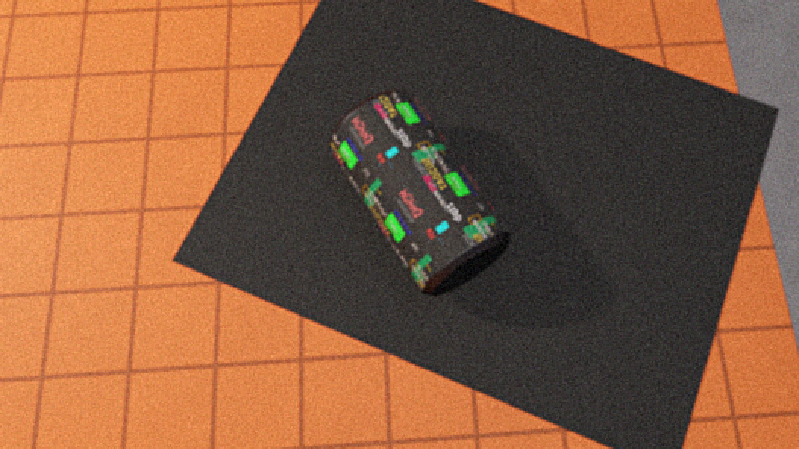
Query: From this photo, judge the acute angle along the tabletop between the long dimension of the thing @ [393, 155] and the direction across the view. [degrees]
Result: about 58 deg
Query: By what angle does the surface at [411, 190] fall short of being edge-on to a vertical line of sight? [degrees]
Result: about 74 deg
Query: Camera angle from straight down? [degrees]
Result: about 18 deg
